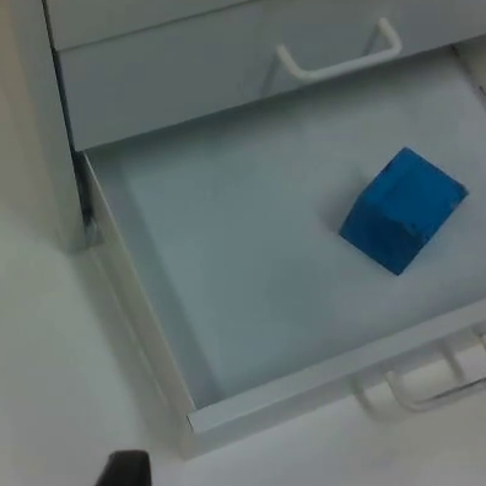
Please work out how wide the blue block is. (Unit: inches) Reply in plain English.
The span of the blue block from edge to edge is 2.6 inches.
Estimate the camera's range to the drawer located at [258, 314]. (Unit: inches) Reply in plain English.
The range from the camera to the drawer located at [258, 314] is 18.9 inches.
